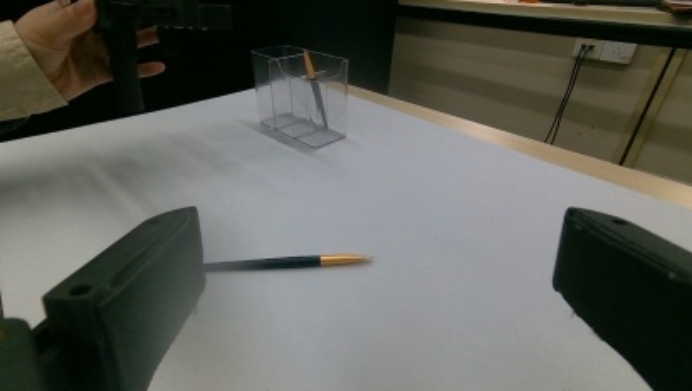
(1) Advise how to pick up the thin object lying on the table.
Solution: Grip it gently around the middle
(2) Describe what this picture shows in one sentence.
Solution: Two dark gripper fingers frame a white tabletop with a dark and gold pen-like object lying on it, a clear holder with a similar item inside further back, and a person's hand at the upper left.
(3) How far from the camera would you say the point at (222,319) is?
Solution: 9.4in or so.
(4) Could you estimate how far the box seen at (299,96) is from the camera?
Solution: That's 17.1in.
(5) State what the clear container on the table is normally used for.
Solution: Holding pens and other stationery
